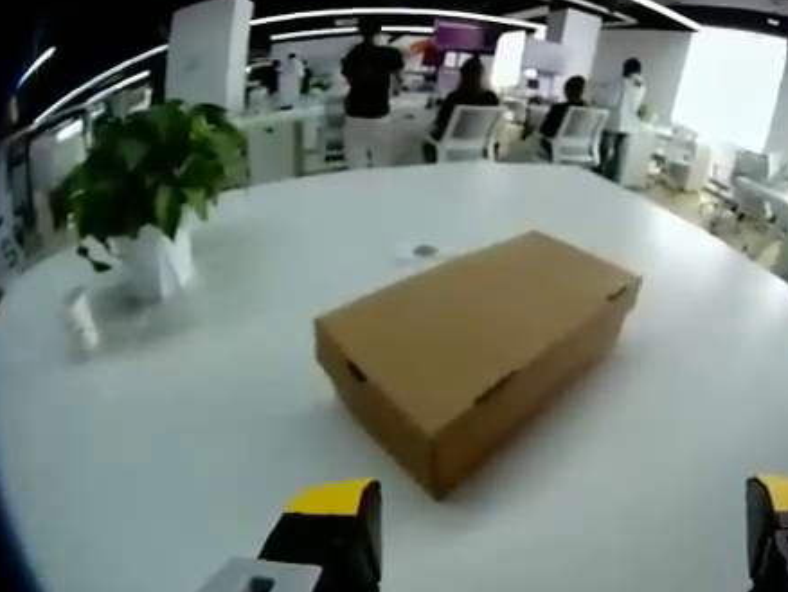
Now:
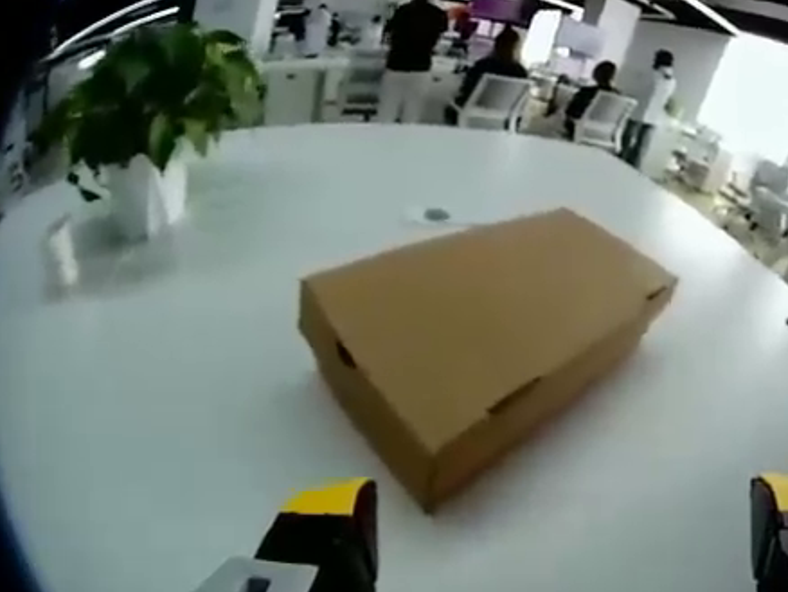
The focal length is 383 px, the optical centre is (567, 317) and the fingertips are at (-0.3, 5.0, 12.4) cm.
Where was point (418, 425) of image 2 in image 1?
[420, 416]
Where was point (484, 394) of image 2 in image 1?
[472, 388]
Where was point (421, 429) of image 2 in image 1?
[423, 418]
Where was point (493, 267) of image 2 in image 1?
[477, 288]
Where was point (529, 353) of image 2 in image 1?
[507, 352]
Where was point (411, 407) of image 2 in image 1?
[414, 404]
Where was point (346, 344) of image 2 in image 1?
[356, 363]
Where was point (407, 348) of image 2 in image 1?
[408, 360]
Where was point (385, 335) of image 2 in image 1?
[390, 352]
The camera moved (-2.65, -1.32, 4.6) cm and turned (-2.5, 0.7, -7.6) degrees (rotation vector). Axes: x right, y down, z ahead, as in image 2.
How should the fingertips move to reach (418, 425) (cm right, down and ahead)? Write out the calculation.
In image 1: (420, 416)
Lens distortion: small
With the camera's turn undone = (420, 416) rotated by (2.5, -0.7, 7.6) degrees = (405, 378)
Disparity in y = 378 - 425 = -47 px
Pixels from centre = 378 - 317 = 61 px
Depth = (focal length * move down - pixels from centre * move ahead) / disparity = (383 * (-1.32) - 61 * 4.6) / (-47) = (-505.56 - 280.6) / (-47) = -786.16 / (-47) = 16.7 cm
Right of the camera: about -7.1 cm
Down from the camera: about 5.1 cm
Offset = (right, down, depth) - fingertips = (-7.1, 5.1, 16.7) - (-0.3, 5.0, 12.4) = (-6.8, 0.1, 4.3) cm
Would the fingertips close on that exact spot? no
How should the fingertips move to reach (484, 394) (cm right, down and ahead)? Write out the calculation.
In image 1: (472, 388)
Lens distortion: small
With the camera's turn undone = (472, 388) rotated by (2.5, -0.7, 7.6) degrees = (460, 358)
Disparity in y = 358 - 394 = -36 px
Pixels from centre = 358 - 317 = 41 px
Depth = (focal length * move down - pixels from centre * move ahead) / disparity = (383 * (-1.32) - 41 * 4.6) / (-36) = (-505.56 - 188.6) / (-36) = -694.16 / (-36) = 19.3 cm
Right of the camera: about -4.3 cm
Down from the camera: about 4.0 cm
Offset = (right, down, depth) - fingertips = (-4.3, 4.0, 19.3) - (-0.3, 5.0, 12.4) = (-4.0, -1.0, 6.9) cm
Would the fingertips close on that exact spot? no
